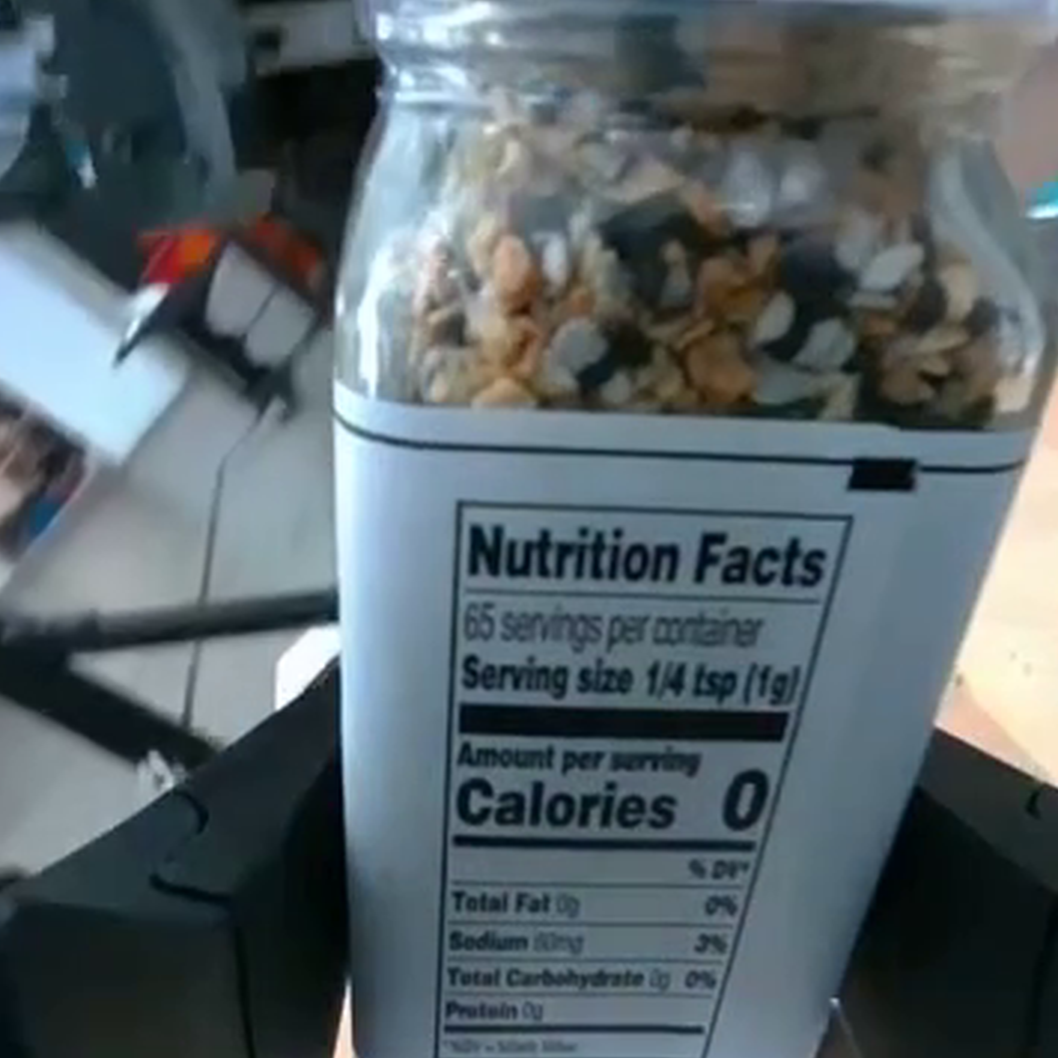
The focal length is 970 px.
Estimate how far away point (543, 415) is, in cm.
5.3
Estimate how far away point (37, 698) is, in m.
0.64
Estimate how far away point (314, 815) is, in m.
0.07
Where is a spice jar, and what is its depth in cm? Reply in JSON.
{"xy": [698, 308], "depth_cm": 5.1}
